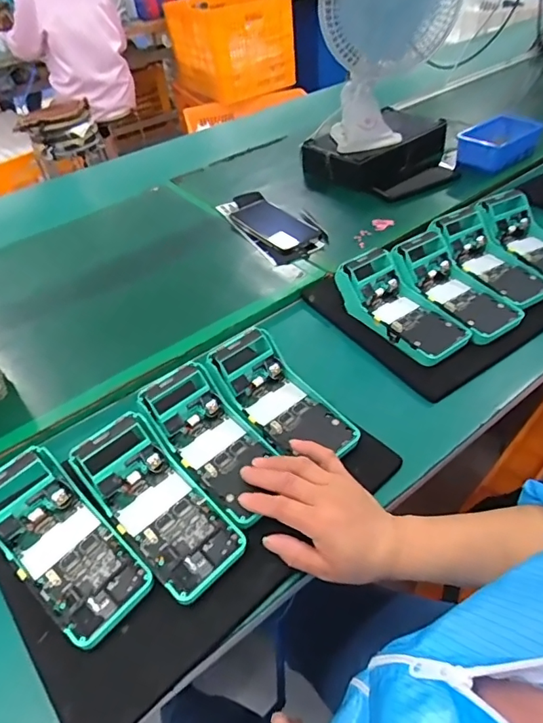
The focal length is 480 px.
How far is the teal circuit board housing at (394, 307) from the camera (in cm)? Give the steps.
Endpoints: (347, 262), (446, 358)
Actual span ≈ 17.3 cm
Span in pixels = √((446 - 347)² + (358 - 262)²) = 138 px
Depth = focal length · actual span / span in pixels = 480 · 17.3 / 138 = 60.2 cm
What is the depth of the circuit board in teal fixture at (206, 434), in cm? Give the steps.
Endpoints: (146, 387), (259, 519)
Actual span ≈ 17.1 cm
Span in pixels = √((259 - 146)² + (519 - 387)²) = 174 px
Depth = focal length · actual span / span in pixels = 480 · 17.1 / 174 = 47.2 cm
